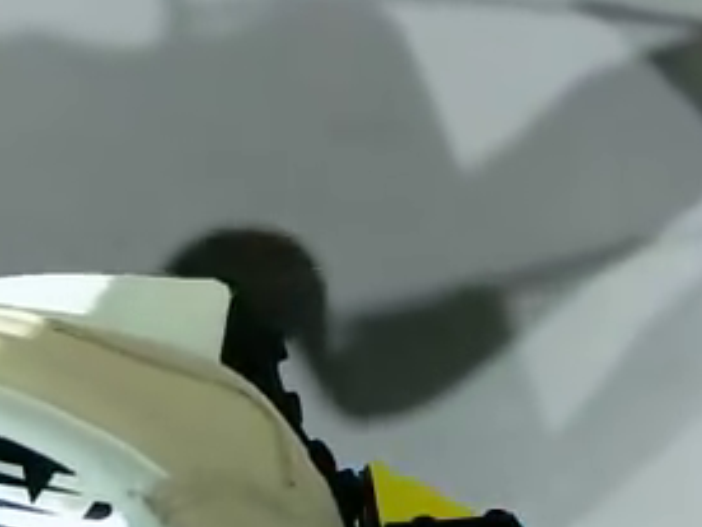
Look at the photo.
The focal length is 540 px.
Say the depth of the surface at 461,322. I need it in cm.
25.4 cm
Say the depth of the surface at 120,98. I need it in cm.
20.2 cm
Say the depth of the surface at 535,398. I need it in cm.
27.2 cm
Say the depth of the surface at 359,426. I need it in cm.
24.3 cm
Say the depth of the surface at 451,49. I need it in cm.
24.2 cm
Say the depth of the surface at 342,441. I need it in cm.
24.1 cm
